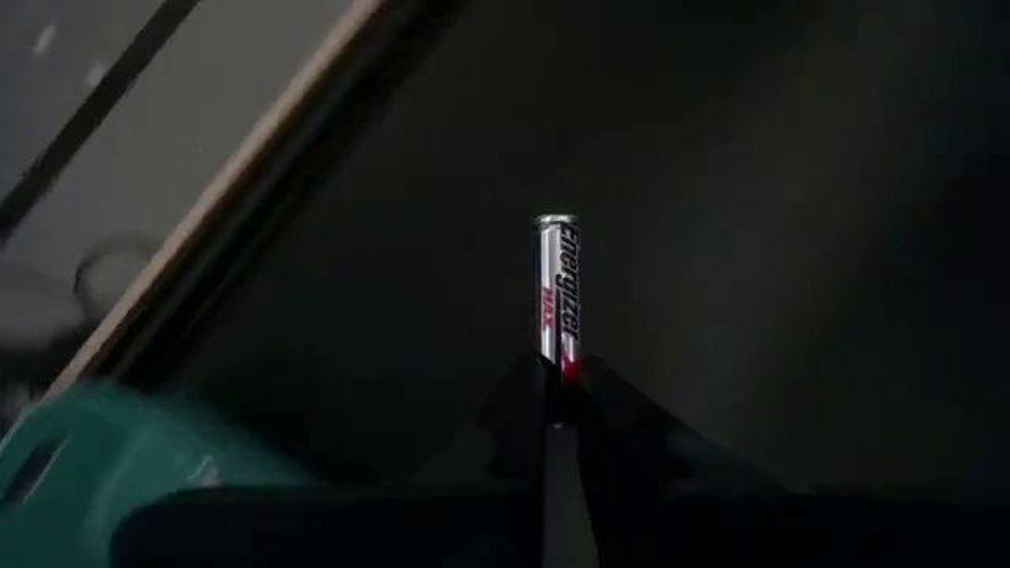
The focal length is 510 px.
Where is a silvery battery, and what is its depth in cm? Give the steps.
Location: (559, 235)
Endpoints: (558, 215), (558, 376)
Size in the image = 376 - 215 = 161 px
Actual size ≈ 3.3 cm
Depth = focal length × actual size / size in the image = 510 × 3.3 / 161 = 10.5 cm
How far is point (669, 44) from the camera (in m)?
0.264
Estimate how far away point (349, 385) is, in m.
0.255
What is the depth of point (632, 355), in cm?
24.7
